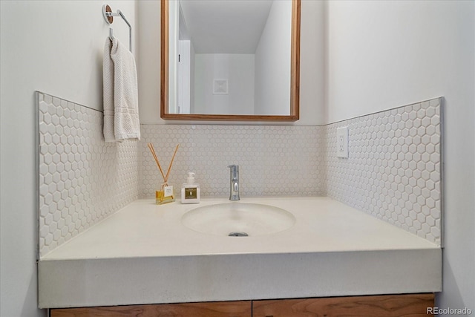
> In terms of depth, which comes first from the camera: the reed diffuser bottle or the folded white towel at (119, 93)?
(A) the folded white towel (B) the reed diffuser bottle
(A) the folded white towel
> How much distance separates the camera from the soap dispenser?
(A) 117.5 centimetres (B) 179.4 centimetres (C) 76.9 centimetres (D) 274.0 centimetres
(A) 117.5 centimetres
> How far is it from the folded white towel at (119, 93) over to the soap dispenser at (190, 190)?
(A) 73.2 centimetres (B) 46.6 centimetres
(B) 46.6 centimetres
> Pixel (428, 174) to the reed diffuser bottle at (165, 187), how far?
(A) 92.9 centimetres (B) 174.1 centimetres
(A) 92.9 centimetres
